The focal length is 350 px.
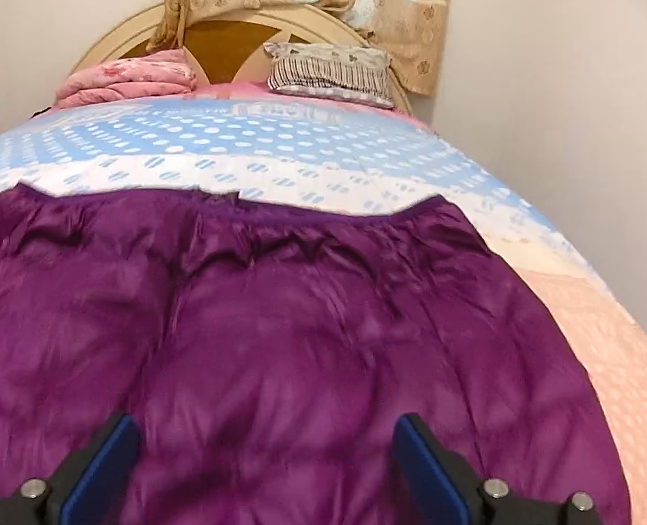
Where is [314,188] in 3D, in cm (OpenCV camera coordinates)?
(-0.9, -9.8, 45.9)

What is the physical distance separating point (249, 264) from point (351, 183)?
0.335 meters

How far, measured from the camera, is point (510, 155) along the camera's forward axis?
1.687 m

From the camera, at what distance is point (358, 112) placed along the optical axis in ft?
3.873

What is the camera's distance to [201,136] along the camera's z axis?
624 mm

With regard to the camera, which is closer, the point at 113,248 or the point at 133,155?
the point at 113,248

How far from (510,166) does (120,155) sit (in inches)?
73.16

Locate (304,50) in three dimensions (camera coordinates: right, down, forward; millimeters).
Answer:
(-40, -1014, 1443)

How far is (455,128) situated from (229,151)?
1.663m

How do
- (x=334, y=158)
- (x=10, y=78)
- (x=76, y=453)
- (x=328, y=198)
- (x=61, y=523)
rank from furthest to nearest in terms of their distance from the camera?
(x=10, y=78)
(x=334, y=158)
(x=328, y=198)
(x=76, y=453)
(x=61, y=523)

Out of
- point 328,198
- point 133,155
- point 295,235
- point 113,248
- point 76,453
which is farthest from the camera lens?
point 133,155

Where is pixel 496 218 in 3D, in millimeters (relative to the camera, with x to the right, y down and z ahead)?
(280, -80, 512)

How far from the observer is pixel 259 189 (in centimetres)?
42.7

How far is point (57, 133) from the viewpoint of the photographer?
2.203 ft

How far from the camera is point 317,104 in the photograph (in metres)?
1.189

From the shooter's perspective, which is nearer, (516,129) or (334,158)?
(334,158)

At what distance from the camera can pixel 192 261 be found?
7.44 inches

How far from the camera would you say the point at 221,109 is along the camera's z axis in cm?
89.9

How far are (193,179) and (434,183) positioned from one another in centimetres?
39.6

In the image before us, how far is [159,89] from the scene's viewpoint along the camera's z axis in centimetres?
115.9

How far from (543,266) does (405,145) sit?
1.625ft

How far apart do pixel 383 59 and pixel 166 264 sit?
69.48 inches

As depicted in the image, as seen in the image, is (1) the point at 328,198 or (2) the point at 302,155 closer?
(1) the point at 328,198
